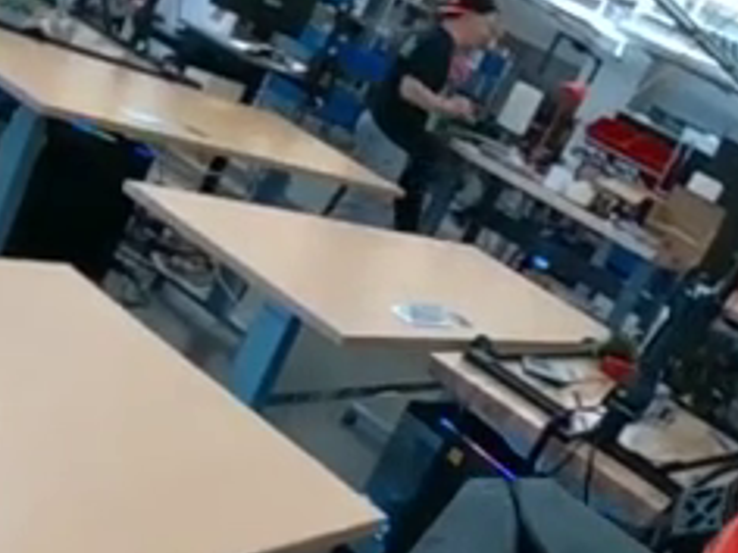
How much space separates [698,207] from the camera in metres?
4.62

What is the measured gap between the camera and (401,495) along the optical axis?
2.66m

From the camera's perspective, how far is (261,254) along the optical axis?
2441mm

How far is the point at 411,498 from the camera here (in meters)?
2.63

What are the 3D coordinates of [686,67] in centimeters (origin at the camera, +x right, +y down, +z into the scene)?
(169.5, -110.9, 538.9)

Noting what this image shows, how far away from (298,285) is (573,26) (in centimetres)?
370.3

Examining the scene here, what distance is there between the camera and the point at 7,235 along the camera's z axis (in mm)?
3186

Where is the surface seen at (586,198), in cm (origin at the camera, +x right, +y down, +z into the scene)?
(104.9, -37.0, 485.5)

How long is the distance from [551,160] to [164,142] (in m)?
2.58

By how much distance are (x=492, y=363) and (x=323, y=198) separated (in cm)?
157.7

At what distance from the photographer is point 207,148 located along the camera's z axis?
3.18 m

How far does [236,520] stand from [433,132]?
12.209ft

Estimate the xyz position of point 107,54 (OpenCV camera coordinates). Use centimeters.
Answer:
(-90.2, -76.7, 365.8)

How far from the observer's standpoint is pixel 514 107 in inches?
203.73

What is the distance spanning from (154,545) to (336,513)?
33.4 centimetres

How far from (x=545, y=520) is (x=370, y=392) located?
137.96 inches

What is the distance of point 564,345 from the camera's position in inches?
113.70

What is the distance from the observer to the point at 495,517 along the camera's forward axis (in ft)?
0.30
